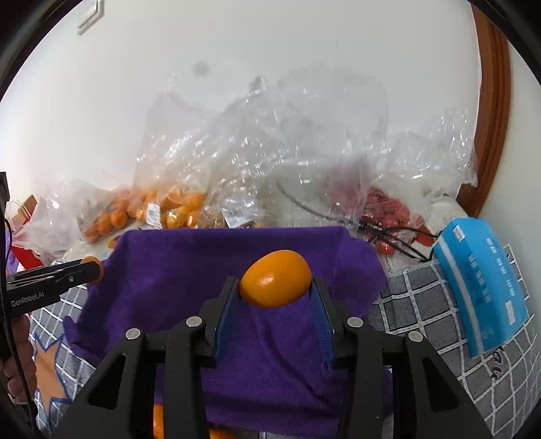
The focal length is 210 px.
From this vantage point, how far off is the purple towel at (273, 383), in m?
0.147m
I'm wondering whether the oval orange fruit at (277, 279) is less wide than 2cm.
no
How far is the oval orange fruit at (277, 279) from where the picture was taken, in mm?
106mm
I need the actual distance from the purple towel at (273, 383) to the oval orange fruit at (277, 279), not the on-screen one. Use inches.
4.6in
